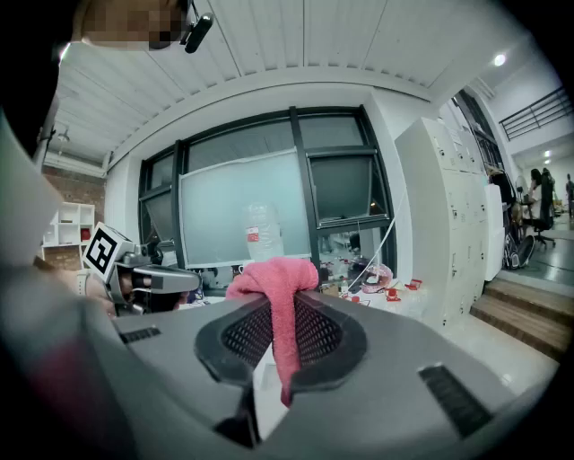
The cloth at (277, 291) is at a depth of 0.09 metres.
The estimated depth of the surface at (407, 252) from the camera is 1.10 metres.
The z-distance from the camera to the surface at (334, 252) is 1.63 metres.
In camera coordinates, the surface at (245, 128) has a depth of 1.54 metres.
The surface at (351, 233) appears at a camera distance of 1.61 metres.
